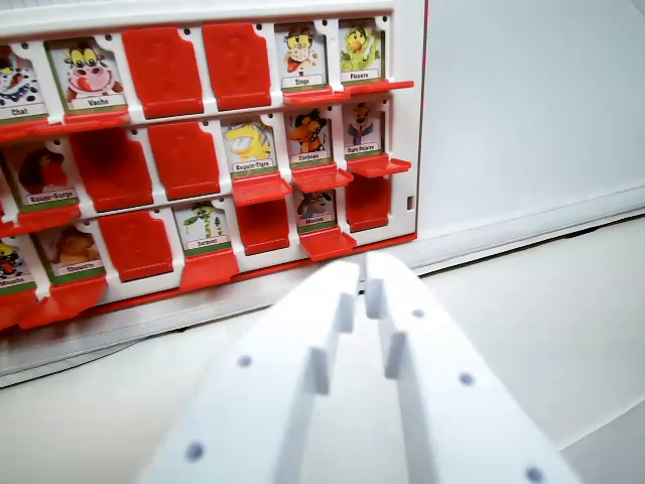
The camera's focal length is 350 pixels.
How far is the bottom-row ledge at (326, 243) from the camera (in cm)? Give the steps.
Real span ≈ 2.8 cm
Endpoints: (305, 249), (352, 237)
Span in the image = √((352 - 305)² + (249 - 237)²) = 49 px
Depth = focal length × real span / span in the image = 350 × 2.8 / 49 = 20.0 cm
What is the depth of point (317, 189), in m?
0.172
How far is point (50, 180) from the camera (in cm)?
16.4
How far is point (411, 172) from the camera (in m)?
0.212
